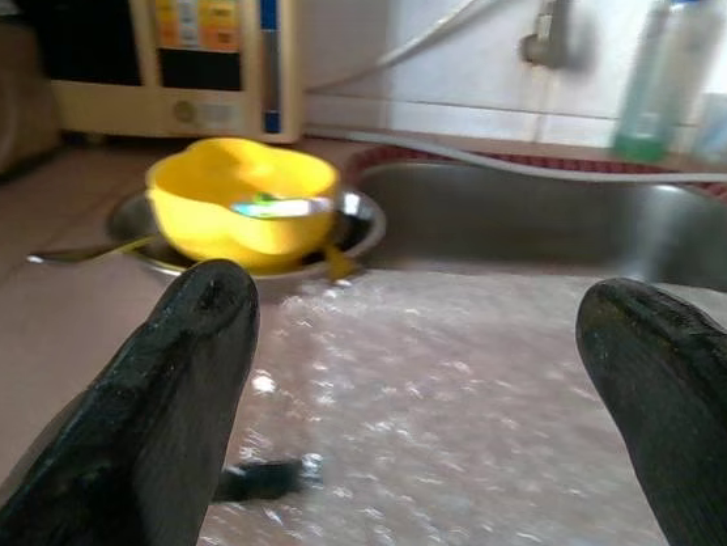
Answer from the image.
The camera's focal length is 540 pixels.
> Would you say the surface at (687, 445) or the surface at (471, 96) is farther from the camera? Format: JSON
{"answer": "surface at (471, 96)"}
> Of the two, the surface at (573, 530) and the surface at (402, 312), which one is farther back? Format: JSON
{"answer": "surface at (402, 312)"}
> what is distance of the surface at (680, 423) to the camera
Measure in centimeters. Format: JSON
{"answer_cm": 7.1}
> What's the camera's distance to the surface at (713, 400), in centimeters? Format: JSON
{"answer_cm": 6.5}
